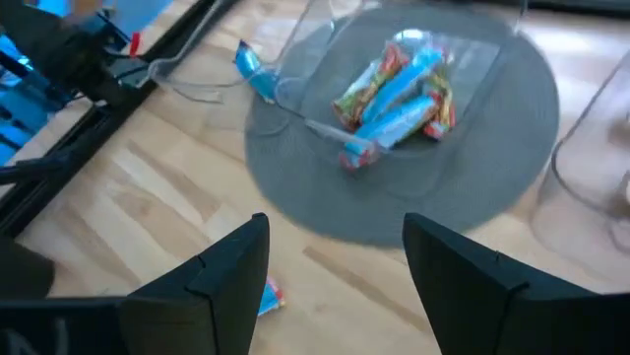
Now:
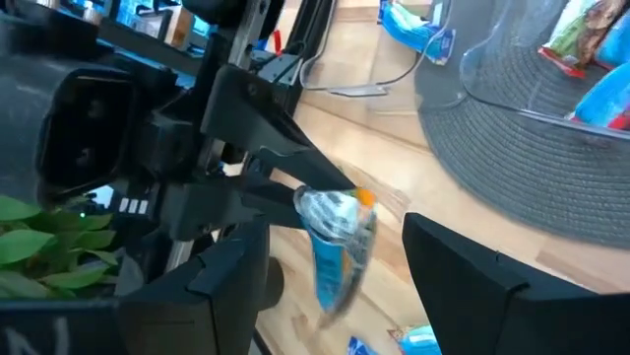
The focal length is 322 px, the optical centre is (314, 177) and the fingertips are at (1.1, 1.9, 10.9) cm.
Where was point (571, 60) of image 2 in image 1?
[346, 116]
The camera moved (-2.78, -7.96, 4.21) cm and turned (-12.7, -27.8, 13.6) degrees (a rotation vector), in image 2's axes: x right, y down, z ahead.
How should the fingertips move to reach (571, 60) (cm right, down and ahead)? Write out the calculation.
In image 1: (346, 116)
Lens distortion: small
With the camera's turn undone = (346, 116) rotated by (12.7, 27.8, -13.6) degrees = (505, -13)
Parallax in y = -13 - 60 = -73 px
Pixels from centre = -13 - 177 = -190 px
Depth = (focal length * move down - pixels from centre * move ahead) / parallax = (322 * (-7.96) - (-190) * 4.21) / (-73) = (-2563.12 - (-799.9)) / (-73) = -1763.22 / (-73) = 24.2 cm
Right of the camera ≈ 19.6 cm
Down from the camera ≈ -8.9 cm
Offset = (right, down, depth) - fingertips = (19.6, -8.9, 24.2) - (1.1, 1.9, 10.9) = (18.5, -10.8, 13.3) cm
Between the fingers? no
